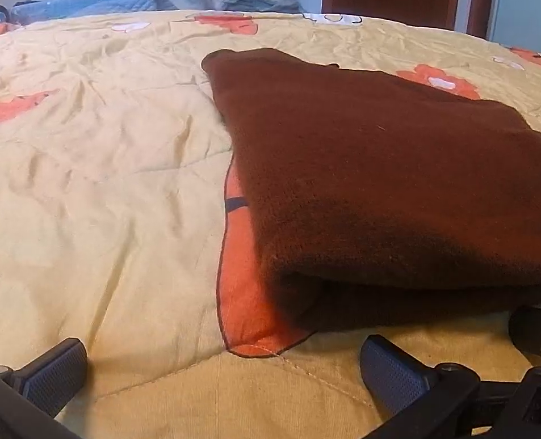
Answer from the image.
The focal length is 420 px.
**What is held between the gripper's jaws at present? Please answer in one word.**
Nothing

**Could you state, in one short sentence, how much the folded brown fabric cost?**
The price of the folded brown fabric cannot be determined from the photo.

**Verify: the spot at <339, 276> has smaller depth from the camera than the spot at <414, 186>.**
yes

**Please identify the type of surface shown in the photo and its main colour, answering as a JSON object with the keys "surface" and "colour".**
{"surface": "quilted bedspread", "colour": "cream"}

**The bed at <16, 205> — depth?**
20.6 centimetres

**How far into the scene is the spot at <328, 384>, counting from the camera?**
14.1 centimetres

